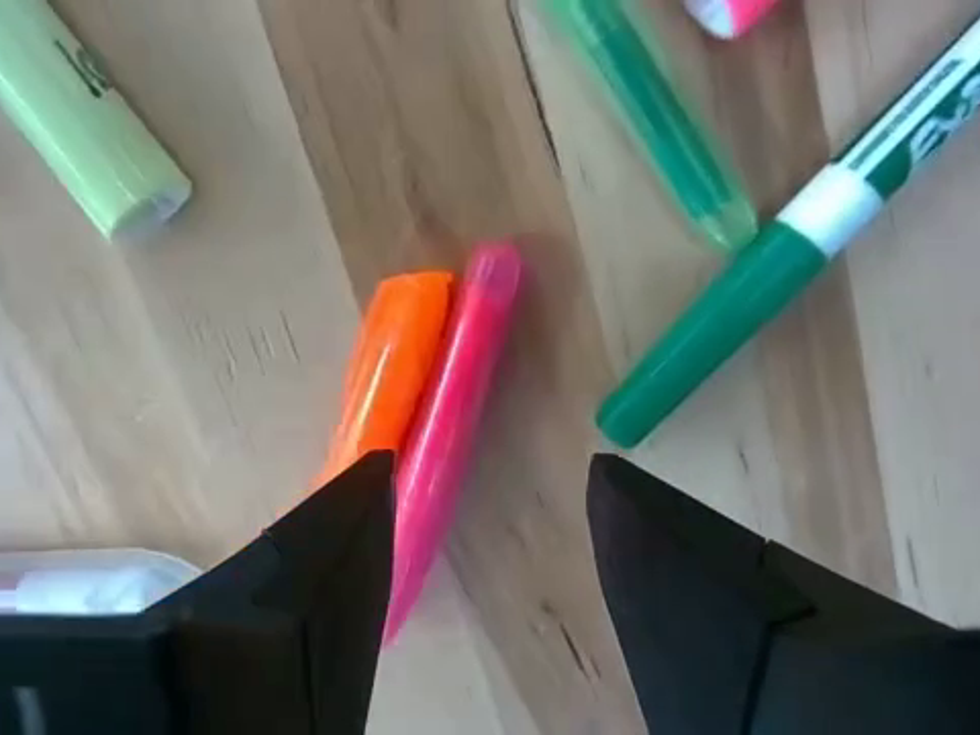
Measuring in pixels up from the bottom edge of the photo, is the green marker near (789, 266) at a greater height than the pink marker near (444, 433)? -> yes
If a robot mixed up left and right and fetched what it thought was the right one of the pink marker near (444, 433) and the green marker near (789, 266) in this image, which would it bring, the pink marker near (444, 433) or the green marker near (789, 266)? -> the pink marker
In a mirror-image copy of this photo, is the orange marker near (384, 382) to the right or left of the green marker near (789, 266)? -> right
